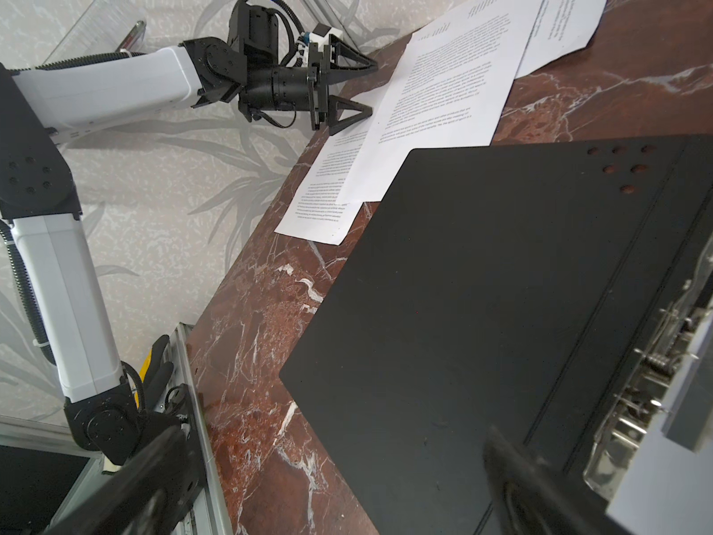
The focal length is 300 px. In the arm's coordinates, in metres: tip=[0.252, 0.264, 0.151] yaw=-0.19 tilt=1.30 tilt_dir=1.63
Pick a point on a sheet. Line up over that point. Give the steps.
Sheet: pixel (317, 220)
Going straight down, the gripper lands at: (492, 494)
Gap right in the image ~ -0.141 m
Gap up in the image ~ 0.342 m
Image right, in the arm's axes = (cos(yaw), sin(yaw)) = (cos(-0.19), sin(-0.19)) = (0.982, -0.189)
Image up, in the arm's axes = (-sin(yaw), cos(yaw)) = (0.189, 0.982)
Move = gap right * image right + gap up * image up = -0.141 * (0.982, -0.189) + 0.342 * (0.189, 0.982) = (-0.074, 0.362) m
New position = tip + move = (0.252, 0.264) + (-0.074, 0.362) = (0.178, 0.626) m
Length of the move = sqrt((-0.074)**2 + 0.362**2) = 0.369 m
Lined up before moving (within 0.02 m)? 0.369 >= 0.02, so no
